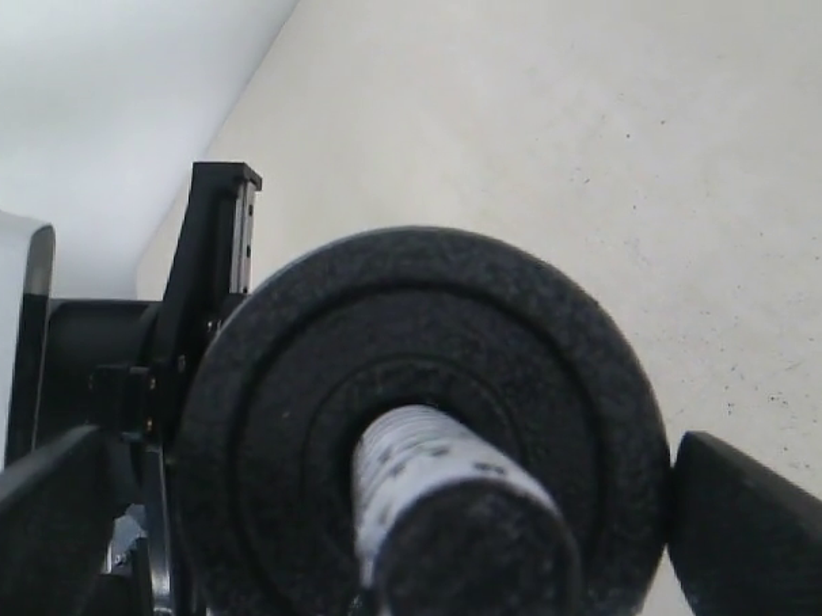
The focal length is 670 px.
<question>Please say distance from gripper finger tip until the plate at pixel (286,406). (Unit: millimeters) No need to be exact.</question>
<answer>23 millimeters</answer>
